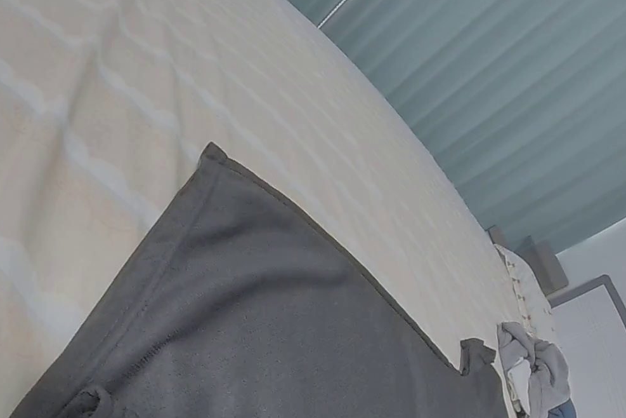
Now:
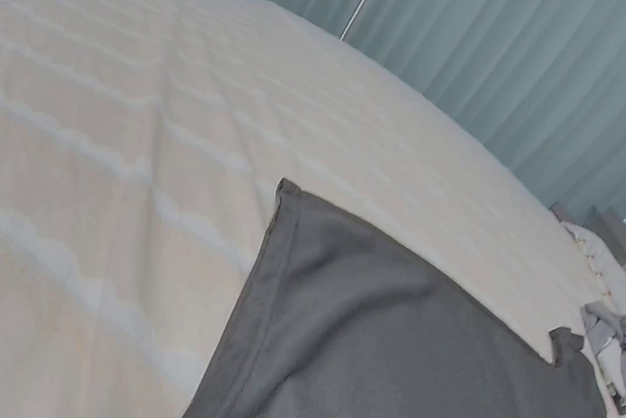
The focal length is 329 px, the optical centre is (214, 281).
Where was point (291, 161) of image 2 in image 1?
[225, 128]
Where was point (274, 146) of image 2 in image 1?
[211, 111]
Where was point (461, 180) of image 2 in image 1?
[401, 183]
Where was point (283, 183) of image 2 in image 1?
[210, 147]
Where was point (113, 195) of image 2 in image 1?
[22, 131]
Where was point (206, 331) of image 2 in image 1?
[90, 282]
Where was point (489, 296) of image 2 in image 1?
[405, 296]
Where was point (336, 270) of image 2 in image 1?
[244, 242]
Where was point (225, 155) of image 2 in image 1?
[155, 109]
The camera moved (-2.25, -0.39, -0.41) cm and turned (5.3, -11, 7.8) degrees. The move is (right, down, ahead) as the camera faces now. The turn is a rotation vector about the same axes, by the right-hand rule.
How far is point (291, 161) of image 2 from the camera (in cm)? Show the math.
Match in image 1: (225, 128)
Lens distortion: too large to triangulate
Depth by eye ≈ 27.5 cm
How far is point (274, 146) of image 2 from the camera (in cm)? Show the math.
Match in image 1: (211, 111)
Lens distortion: too large to triangulate
Depth by eye ≈ 27.8 cm
